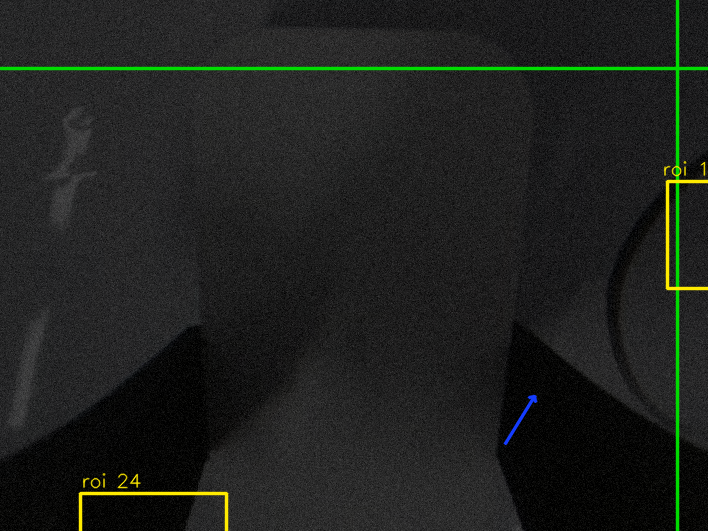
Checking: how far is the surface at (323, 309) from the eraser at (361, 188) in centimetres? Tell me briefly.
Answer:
Estimated: 2.4 centimetres.
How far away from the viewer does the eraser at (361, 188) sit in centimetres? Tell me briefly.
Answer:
The depth is 9.9 centimetres.
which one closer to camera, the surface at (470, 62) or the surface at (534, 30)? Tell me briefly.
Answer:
It's the surface at (470, 62).
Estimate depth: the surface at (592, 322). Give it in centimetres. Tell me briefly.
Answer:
Roughly 14.9 centimetres.
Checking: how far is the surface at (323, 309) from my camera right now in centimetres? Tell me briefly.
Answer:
It's about 10.4 centimetres away.
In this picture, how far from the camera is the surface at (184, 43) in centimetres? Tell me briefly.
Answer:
The surface at (184, 43) sits about 13.9 centimetres away.
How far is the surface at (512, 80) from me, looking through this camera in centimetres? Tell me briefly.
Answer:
Close to 9.6 centimetres.
